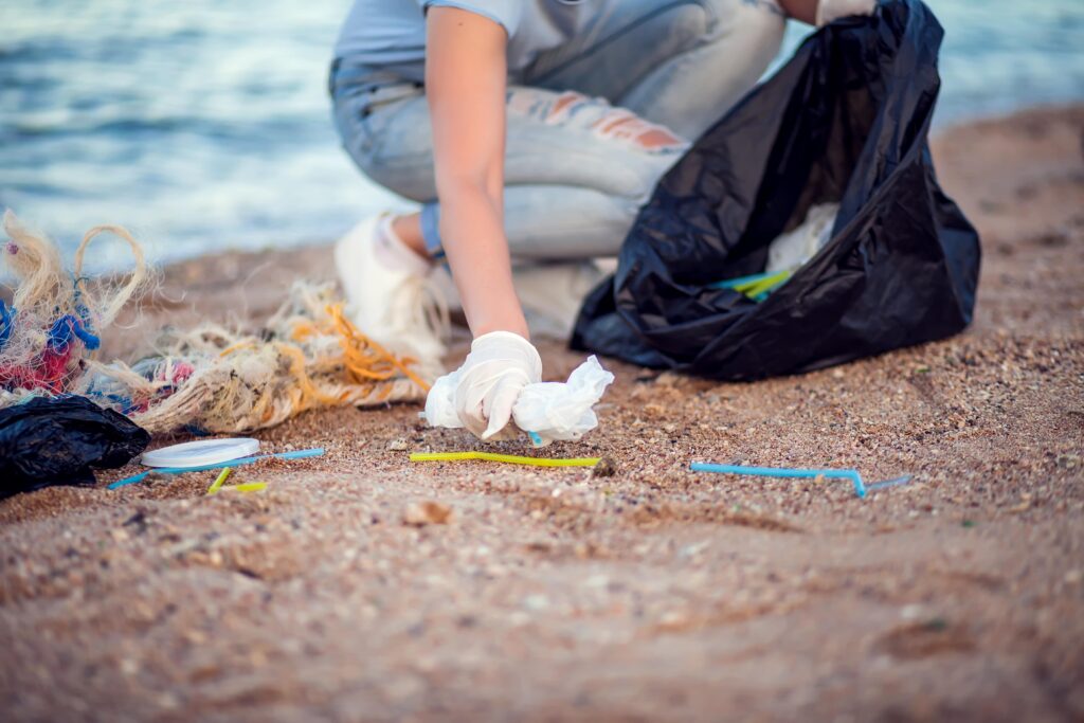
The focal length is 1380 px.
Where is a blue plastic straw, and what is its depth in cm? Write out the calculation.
Location: (219, 466)
Edge pixels: (108, 488), (323, 449)
Apparent span = sqrt((323 - 108)^2 + (488 - 449)^2) = 219 px
Actual span: about 19.1 cm
Distance from the camera = focal length * actual span / apparent span = 1380 * 19.1 / 219 = 120.4 cm
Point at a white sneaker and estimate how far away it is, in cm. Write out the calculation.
Location: (392, 291)
Edge pixels: (353, 229), (437, 364)
Apparent span = sqrt((437 - 353)^2 + (364 - 229)^2) = 159 px
Actual span: about 17.2 cm
Distance from the camera = focal length * actual span / apparent span = 1380 * 17.2 / 159 = 149.3 cm
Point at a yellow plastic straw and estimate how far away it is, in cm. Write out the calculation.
Location: (499, 458)
Edge pixels: (410, 456), (596, 463)
Apparent span = sqrt((596 - 410)^2 + (463 - 456)^2) = 186 px
Actual span: about 15.9 cm
Distance from the camera = focal length * actual span / apparent span = 1380 * 15.9 / 186 = 118.0 cm
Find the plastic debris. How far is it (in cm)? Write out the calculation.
Location: (800, 472)
Edge pixels: (689, 466), (908, 482)
Apparent span = sqrt((908 - 689)^2 + (482 - 466)^2) = 220 px
Actual span: about 17.1 cm
Distance from the camera = focal length * actual span / apparent span = 1380 * 17.1 / 220 = 107.3 cm
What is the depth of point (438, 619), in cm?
88.8
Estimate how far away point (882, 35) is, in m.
1.35
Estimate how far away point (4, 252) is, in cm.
117.0
